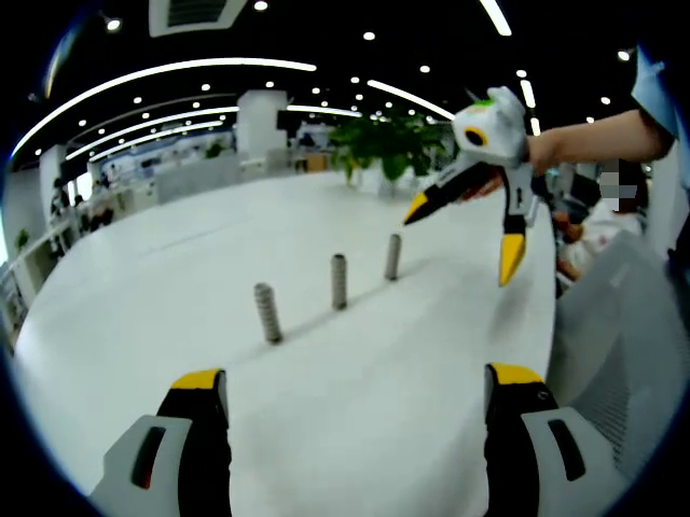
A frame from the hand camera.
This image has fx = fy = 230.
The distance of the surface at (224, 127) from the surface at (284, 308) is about 5725 millimetres.
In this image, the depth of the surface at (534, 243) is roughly 427 millimetres.
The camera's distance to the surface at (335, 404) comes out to 139 millimetres.
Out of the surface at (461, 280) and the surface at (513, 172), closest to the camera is the surface at (513, 172).
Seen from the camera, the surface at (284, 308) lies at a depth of 229 millimetres.
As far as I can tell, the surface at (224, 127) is 4011 millimetres from the camera.
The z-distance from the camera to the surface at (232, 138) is 4027 millimetres.
